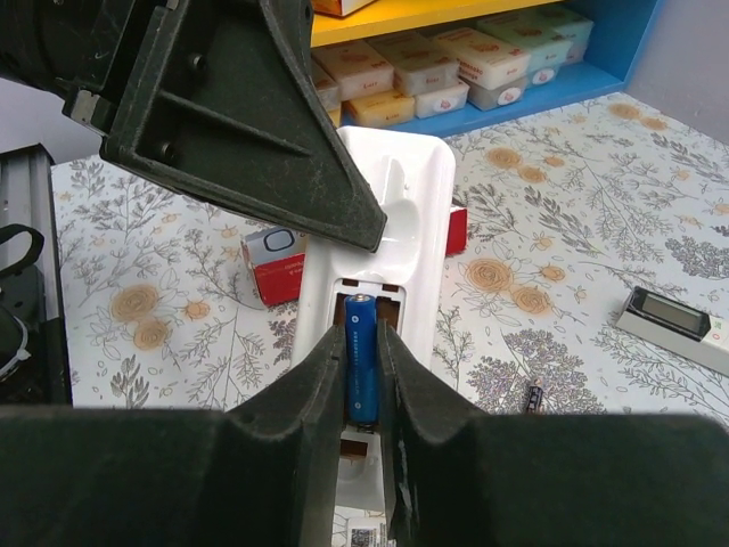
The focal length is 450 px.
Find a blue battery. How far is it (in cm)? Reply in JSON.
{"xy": [360, 307], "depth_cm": 14.0}
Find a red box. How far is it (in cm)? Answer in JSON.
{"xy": [275, 251], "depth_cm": 34.9}
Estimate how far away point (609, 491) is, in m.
0.031
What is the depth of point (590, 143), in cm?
52.0
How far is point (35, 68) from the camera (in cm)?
16.3
